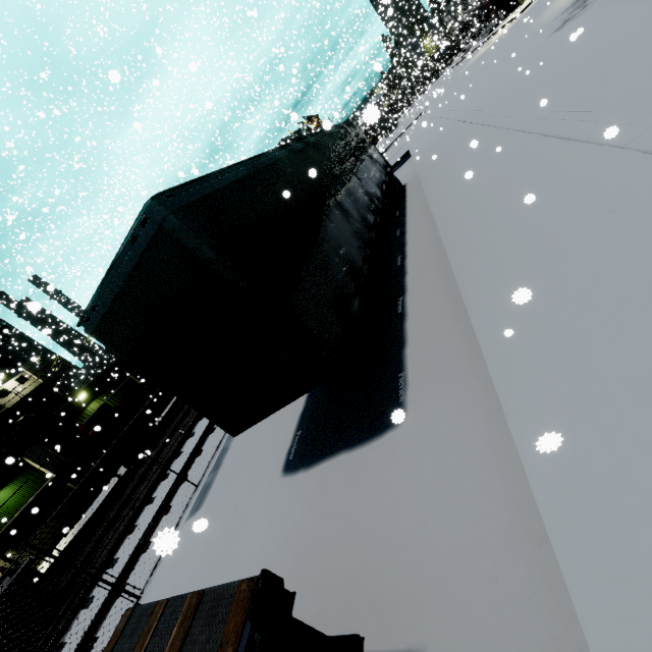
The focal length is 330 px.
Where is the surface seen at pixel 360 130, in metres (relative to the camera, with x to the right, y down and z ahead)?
(1.60, -9.14, 15.27)

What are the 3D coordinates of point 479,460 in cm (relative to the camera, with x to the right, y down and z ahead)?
(151, 133, 322)

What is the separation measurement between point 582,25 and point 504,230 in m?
12.6

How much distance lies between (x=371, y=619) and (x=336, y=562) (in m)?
0.78

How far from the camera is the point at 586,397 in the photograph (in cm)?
242

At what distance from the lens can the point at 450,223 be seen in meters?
6.86

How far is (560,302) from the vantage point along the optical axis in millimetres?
3211

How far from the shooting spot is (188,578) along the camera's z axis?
213 inches

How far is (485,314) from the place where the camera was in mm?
3945

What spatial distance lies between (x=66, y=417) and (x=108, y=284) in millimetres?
23310

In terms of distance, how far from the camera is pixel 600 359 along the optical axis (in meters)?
2.53

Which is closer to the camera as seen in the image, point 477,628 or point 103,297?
point 477,628

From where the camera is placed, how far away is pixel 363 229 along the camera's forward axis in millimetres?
7707

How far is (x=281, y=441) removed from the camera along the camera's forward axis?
22.3 feet

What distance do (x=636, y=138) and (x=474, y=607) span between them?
557 centimetres

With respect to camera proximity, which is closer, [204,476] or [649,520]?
[649,520]

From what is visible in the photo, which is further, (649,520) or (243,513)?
(243,513)

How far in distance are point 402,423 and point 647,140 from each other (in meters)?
4.55

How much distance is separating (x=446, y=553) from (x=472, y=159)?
948cm

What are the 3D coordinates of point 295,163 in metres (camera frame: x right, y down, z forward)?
(-0.63, -3.40, 6.82)

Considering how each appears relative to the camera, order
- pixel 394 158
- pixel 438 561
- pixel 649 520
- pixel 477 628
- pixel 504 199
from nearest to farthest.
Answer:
1. pixel 649 520
2. pixel 477 628
3. pixel 438 561
4. pixel 504 199
5. pixel 394 158

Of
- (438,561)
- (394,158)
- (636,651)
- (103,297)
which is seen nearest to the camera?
(636,651)

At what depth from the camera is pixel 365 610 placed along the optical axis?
3037mm
